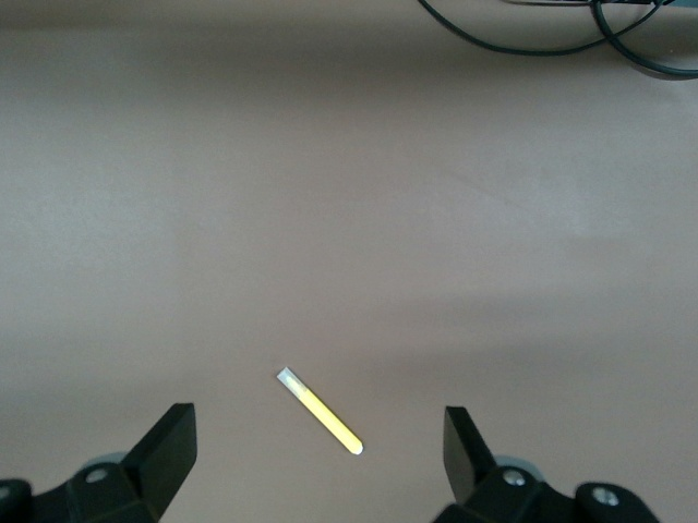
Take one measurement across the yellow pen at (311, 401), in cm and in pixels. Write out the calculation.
Physical span ≈ 13.5 cm
Edge pixels: (281, 371), (362, 452)
Apparent span = √((362 - 281)² + (452 - 371)²) = 115 px
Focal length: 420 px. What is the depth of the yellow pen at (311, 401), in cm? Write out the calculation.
Depth = focal length × physical span / apparent span = 420 × 13.5 / 115 = 49.3 cm
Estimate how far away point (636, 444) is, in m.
0.535
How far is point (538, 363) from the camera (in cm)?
51.7
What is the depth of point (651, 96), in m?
0.524
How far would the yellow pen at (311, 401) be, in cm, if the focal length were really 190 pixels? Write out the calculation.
Depth = focal length × physical span / apparent span = 190 × 13.5 / 115 = 22.3 cm
